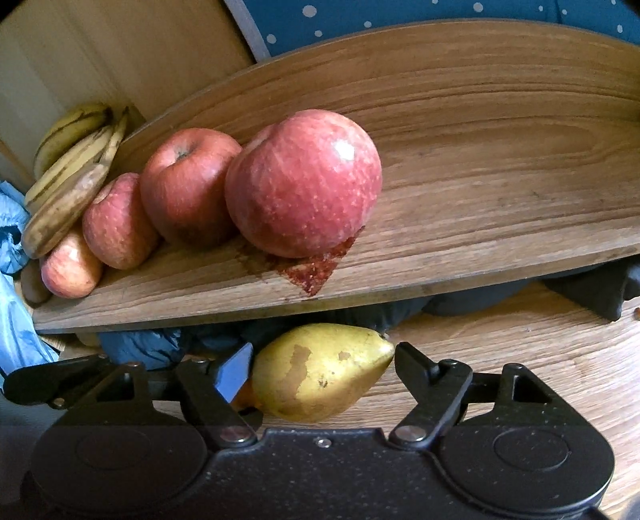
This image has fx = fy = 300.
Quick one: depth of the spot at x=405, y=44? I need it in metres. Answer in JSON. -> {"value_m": 0.119}
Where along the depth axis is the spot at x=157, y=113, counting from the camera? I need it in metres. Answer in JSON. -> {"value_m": 0.163}
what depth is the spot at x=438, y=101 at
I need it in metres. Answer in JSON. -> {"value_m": 0.143}
